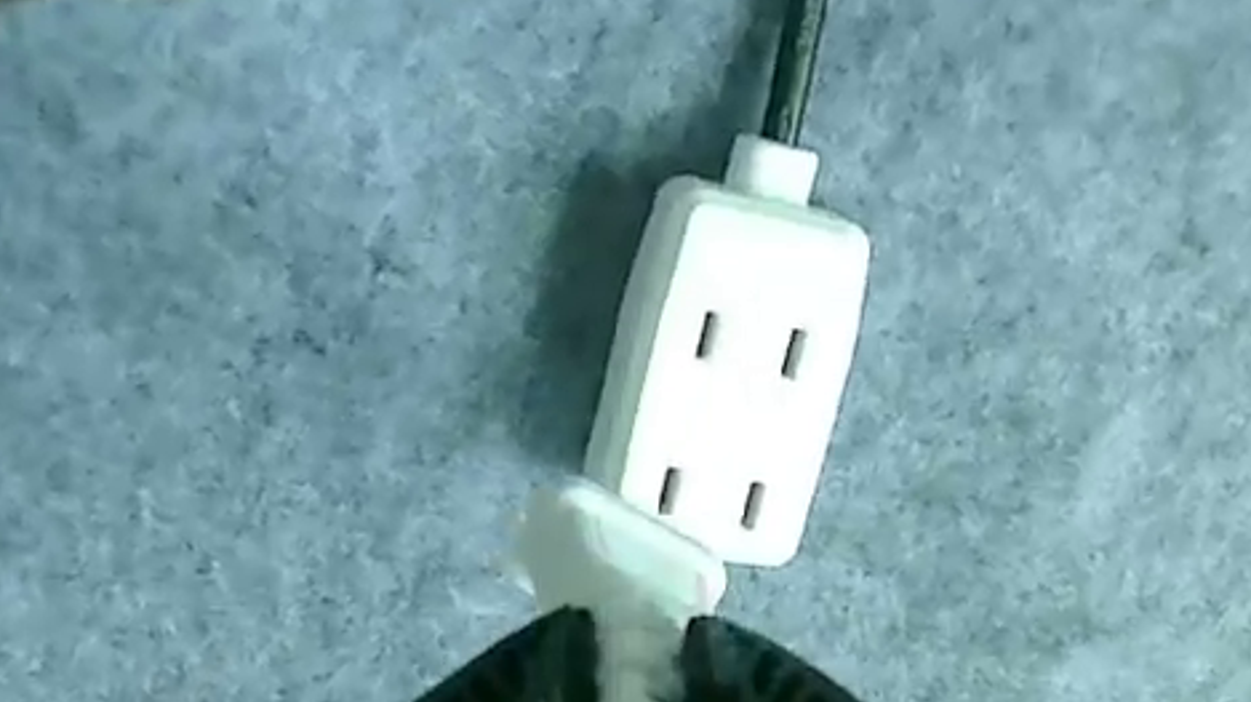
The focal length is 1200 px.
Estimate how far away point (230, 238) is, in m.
0.158
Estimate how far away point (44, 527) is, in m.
0.166
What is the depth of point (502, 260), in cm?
16.6
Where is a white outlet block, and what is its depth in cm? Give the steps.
Location: (732, 369)
Edges: (620, 315), (846, 377)
Apparent size = √((846 - 620)² + (377 - 315)²) = 234 px
True size ≈ 3.2 cm
Depth = focal length · true size / apparent size = 1200 · 3.2 / 234 = 16.4 cm
